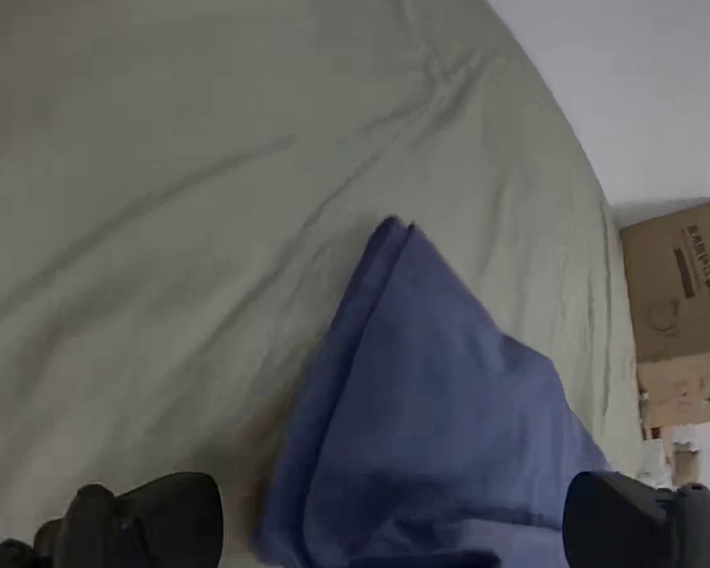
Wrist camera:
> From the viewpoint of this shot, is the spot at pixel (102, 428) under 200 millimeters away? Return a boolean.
True
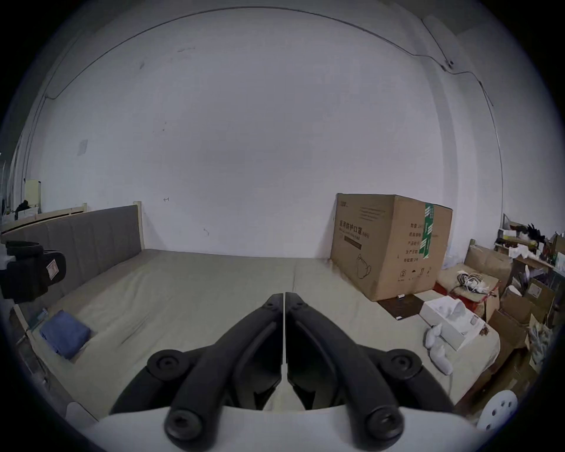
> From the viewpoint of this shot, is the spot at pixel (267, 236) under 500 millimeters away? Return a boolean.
False
